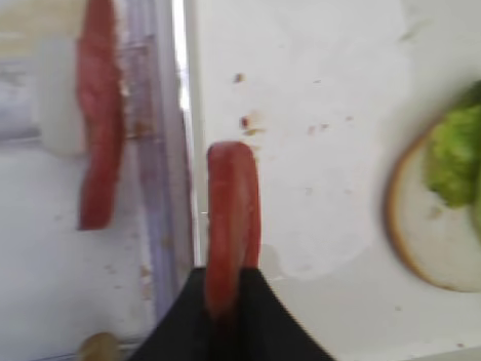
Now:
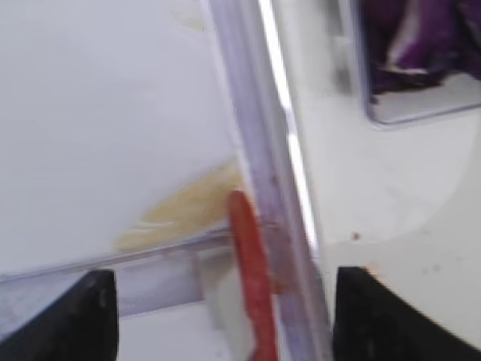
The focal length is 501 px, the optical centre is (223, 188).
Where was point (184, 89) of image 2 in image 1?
out of view
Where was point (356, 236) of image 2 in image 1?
[239, 77]
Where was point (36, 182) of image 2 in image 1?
out of view
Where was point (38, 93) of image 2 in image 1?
out of view
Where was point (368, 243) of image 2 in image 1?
[252, 89]
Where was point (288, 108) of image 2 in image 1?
out of view
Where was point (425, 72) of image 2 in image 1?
out of view
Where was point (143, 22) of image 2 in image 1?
out of view
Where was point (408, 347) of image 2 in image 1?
on the gripper
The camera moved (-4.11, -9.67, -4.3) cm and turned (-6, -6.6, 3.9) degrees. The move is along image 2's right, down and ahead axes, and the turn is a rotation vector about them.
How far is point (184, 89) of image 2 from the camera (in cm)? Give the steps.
Same point in image 1: out of view, so can't triangulate
Estimated depth ≈ 23.1 cm
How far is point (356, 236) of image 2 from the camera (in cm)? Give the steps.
Same point in image 1: (239, 77)
Lens distortion: small
Corrected for the turn = (239, 77) rotated by (6, 6.6, -3.9) degrees = (289, 16)
Shift in y = 16 − 236 = -220 px
Pixels from centre = 16 − 188 = -172 px
Depth = (focal length × move down − pixels from centre × move ahead) ÷ shift = (501 × (-9.67) − (-172) × (-4.3)) ÷ (-220) = (-4844.67 − 739.6) ÷ (-220) = -5584.27 ÷ (-220) = 25.4 cm
